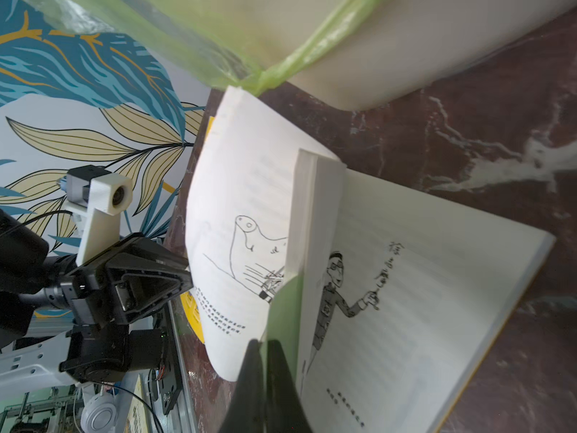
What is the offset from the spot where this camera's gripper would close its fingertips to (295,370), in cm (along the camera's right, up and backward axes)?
(1.2, -1.1, -1.0)

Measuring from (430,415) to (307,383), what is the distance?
83 mm

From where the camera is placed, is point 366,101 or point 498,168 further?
point 366,101

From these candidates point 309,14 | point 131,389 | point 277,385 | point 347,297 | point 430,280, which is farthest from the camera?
point 131,389

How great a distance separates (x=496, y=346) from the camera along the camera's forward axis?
131mm

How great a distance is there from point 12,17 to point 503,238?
0.709m

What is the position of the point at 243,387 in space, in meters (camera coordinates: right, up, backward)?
(-0.013, -0.046, -0.070)

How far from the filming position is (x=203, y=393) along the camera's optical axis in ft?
1.089

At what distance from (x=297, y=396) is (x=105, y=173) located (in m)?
0.242

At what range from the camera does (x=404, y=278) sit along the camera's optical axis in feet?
0.539

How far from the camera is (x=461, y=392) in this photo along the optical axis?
0.136m

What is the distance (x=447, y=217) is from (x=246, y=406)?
14.6 cm

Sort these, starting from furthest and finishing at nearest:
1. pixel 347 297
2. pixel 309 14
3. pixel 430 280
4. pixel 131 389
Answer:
pixel 131 389
pixel 347 297
pixel 430 280
pixel 309 14

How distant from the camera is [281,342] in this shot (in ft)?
0.305

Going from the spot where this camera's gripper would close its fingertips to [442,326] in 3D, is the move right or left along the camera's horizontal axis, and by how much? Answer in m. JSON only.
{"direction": "right", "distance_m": 0.094}

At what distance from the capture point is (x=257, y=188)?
12.8 cm

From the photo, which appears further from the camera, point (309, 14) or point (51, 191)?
point (51, 191)

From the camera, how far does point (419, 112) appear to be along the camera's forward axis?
17.8 cm

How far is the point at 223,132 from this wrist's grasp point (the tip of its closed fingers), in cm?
10.3

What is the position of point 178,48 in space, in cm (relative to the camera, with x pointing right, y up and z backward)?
(-5.7, 8.1, -12.0)

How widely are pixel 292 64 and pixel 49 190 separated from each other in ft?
2.150

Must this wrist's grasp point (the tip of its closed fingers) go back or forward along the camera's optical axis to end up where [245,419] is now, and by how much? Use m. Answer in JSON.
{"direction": "back", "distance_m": 0.036}

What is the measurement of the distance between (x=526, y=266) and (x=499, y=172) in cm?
4.6

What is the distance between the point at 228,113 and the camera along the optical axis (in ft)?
0.430

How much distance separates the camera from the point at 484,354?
0.436 ft

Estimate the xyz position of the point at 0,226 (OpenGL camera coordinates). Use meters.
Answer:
(-0.259, -0.008, -0.191)

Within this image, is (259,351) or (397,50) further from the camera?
(397,50)
